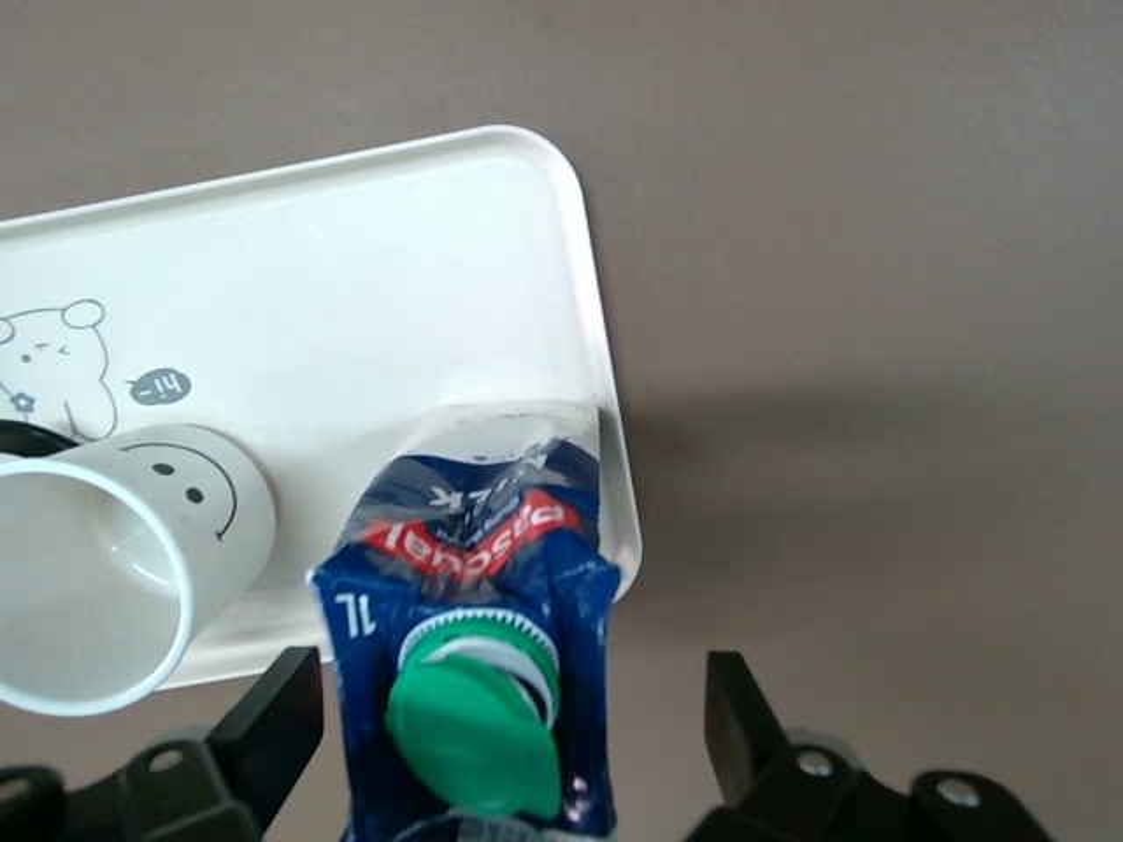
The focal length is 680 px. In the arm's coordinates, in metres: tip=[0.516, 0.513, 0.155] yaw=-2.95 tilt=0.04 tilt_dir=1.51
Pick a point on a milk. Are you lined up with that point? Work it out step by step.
Milk: pixel (485, 614)
Spot straight below the gripper: (521, 670)
Gap right in the image ≈ -0.004 m
Gap up in the image ≈ 0.029 m
Image right, in the arm's axes = (cos(yaw), sin(yaw)) = (cos(-2.95), sin(-2.95)) = (-0.982, -0.190)
Image up, in the arm's axes = (-sin(yaw), cos(yaw)) = (0.190, -0.982)
Move = gap right · image right + gap up · image up = -0.004 · (-0.982, -0.190) + 0.029 · (0.190, -0.982) = (0.009, -0.028) m
Goal = tip + move = (0.516, 0.513) + (0.009, -0.028) = (0.525, 0.485) m
Length of the move = √(0.009² + (-0.028)²) = 0.029 m
Lined up (within 0.02 m)? 0.029 ≥ 0.02, so no
